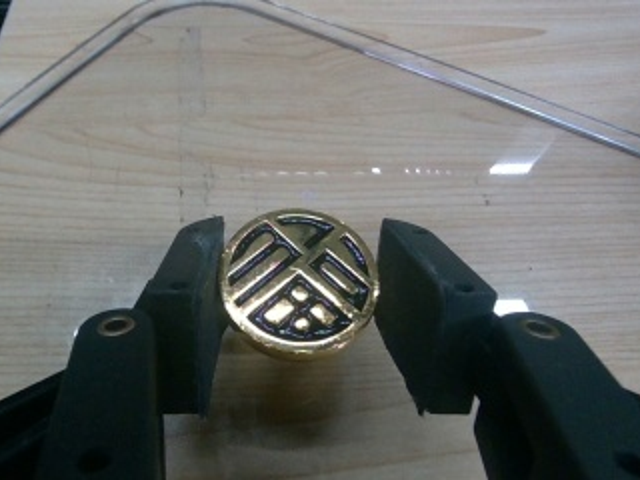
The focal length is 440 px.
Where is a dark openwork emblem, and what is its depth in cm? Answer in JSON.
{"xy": [299, 269], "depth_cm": 8.8}
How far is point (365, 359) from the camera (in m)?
0.11
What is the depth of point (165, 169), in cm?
14.6
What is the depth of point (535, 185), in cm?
14.6
